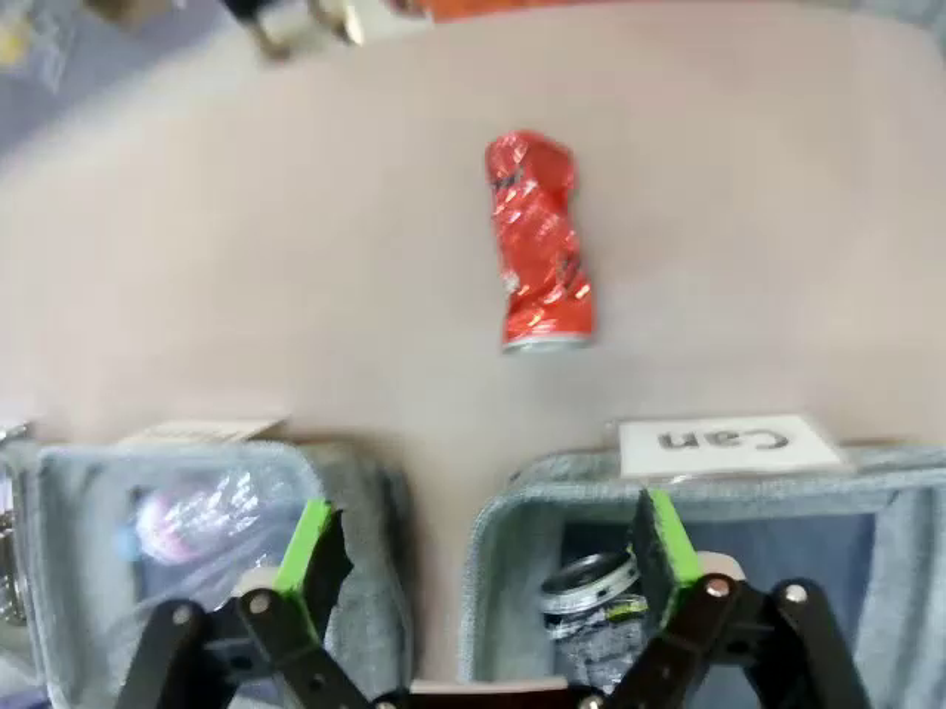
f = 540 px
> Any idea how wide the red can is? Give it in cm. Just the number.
4.5
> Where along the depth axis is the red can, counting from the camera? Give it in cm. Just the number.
28.2
